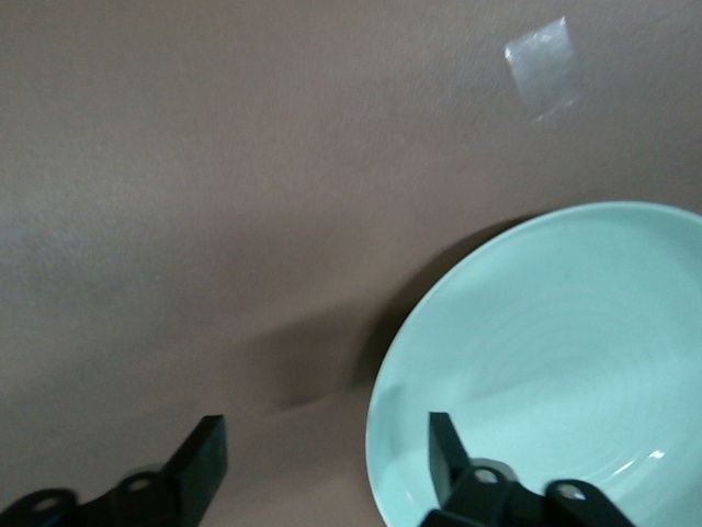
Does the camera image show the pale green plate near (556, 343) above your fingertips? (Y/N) Y
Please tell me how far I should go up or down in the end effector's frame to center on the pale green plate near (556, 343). up by 1.1 in
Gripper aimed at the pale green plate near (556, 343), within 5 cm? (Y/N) N
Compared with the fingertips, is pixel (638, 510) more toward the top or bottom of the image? bottom
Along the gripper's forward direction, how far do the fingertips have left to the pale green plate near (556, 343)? 0.8 in
